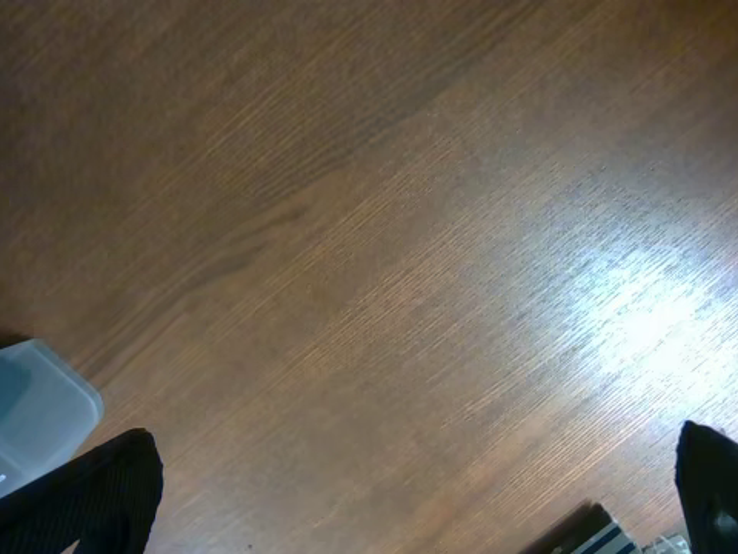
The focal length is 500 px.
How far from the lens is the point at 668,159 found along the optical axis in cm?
32.8

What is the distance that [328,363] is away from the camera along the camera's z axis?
0.35m

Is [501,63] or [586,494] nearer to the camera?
[501,63]

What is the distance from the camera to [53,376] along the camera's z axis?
0.34 m

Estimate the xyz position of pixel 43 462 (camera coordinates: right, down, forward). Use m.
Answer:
(-0.213, 0.122, 0.340)

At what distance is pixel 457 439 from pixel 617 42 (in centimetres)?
29.4

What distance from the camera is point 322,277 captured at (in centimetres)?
34.0

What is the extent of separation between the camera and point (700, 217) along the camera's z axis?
1.105ft

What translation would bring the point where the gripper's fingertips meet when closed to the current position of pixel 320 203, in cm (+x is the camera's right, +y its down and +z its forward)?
(-3.7, -8.2, 23.5)

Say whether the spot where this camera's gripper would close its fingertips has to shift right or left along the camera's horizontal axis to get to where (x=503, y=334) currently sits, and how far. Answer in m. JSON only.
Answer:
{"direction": "right", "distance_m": 0.091}

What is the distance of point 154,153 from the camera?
32.2 centimetres

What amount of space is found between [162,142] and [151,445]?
0.27m

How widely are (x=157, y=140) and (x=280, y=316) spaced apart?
0.14m

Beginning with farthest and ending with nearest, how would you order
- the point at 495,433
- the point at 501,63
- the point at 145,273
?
the point at 495,433 > the point at 145,273 > the point at 501,63

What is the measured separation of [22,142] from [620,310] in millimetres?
411

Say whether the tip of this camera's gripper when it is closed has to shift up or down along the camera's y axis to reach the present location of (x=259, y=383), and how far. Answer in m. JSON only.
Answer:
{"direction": "down", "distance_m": 0.040}

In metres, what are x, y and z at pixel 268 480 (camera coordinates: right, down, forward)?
(-0.073, 0.149, 0.368)

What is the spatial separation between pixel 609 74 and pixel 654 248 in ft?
0.41

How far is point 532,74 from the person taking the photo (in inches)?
12.46

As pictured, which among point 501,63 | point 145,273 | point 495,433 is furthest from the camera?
point 495,433

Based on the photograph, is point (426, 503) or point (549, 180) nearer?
point (549, 180)

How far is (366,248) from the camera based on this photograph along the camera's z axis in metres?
0.34

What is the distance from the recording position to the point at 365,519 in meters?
0.38

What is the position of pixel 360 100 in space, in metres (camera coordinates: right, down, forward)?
(-0.005, -0.112, 0.318)

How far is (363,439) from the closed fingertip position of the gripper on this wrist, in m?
0.28

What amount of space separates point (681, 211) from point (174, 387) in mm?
375
